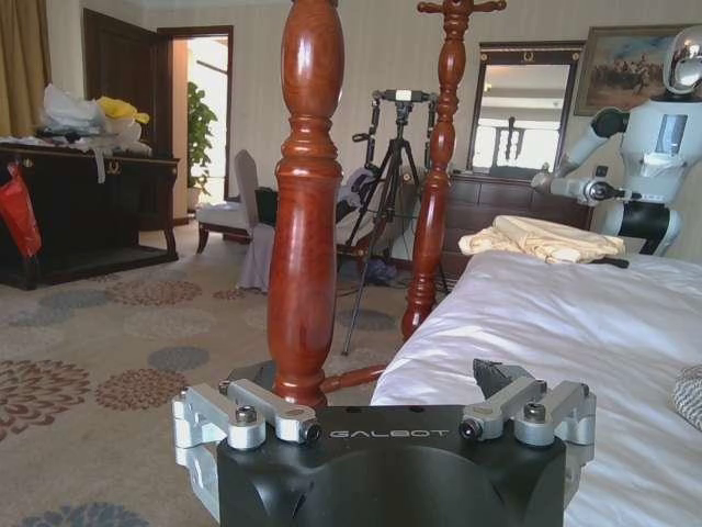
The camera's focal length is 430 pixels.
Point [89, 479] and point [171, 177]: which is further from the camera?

point [171, 177]

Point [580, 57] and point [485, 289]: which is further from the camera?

point [580, 57]

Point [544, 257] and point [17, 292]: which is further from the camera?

point [17, 292]

